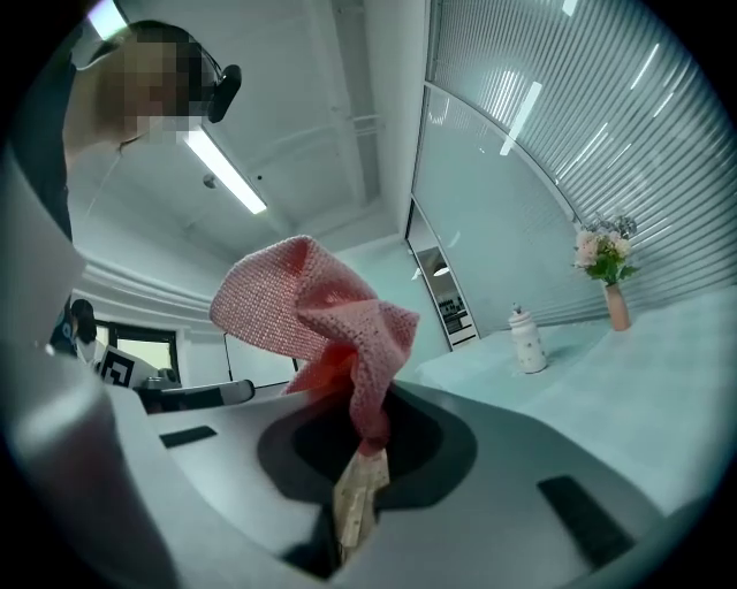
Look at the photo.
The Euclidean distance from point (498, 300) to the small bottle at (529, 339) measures 0.8m.
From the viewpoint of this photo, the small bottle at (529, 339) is 0.4m away.
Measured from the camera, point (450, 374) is 0.7m away.
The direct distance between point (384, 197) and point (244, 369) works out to 3.6m.
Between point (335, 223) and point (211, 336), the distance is 2.7m.
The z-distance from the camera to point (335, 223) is 2.9m.
